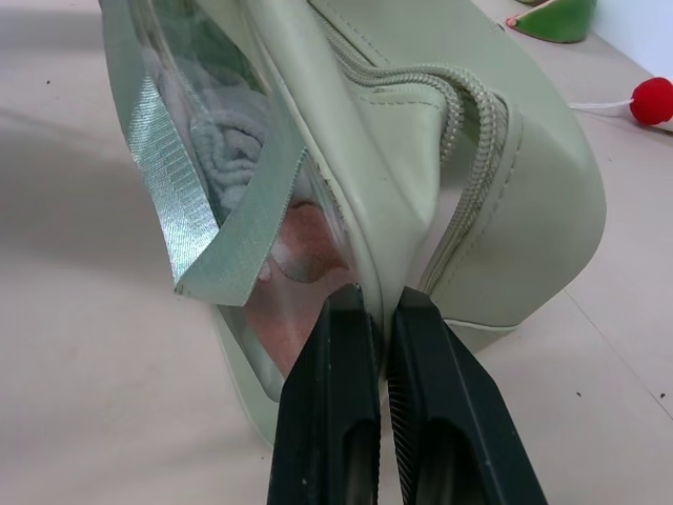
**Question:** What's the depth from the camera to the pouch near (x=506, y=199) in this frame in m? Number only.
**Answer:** 0.103

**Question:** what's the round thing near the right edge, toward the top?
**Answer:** a red ball on a white stick

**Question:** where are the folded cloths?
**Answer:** the folded cloths are inside the bag, behind its clear side.

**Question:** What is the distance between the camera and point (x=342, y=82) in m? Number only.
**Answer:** 0.093

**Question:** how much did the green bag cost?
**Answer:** can't tell from the photo

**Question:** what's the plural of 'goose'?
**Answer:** geese

